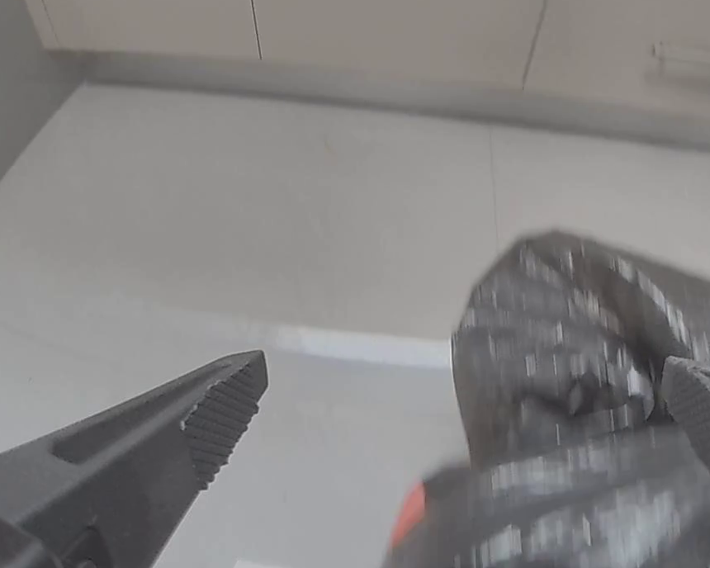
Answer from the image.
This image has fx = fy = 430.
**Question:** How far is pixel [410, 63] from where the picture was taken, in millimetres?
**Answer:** Roughly 513 millimetres.

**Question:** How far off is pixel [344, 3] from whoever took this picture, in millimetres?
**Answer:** Roughly 452 millimetres.

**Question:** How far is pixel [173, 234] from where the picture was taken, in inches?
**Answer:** Roughly 21.7 inches.

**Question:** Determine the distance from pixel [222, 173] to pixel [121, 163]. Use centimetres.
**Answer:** Roughly 17.0 centimetres.

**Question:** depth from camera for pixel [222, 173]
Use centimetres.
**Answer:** Roughly 59.9 centimetres.

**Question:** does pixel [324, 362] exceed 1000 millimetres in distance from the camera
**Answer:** No.

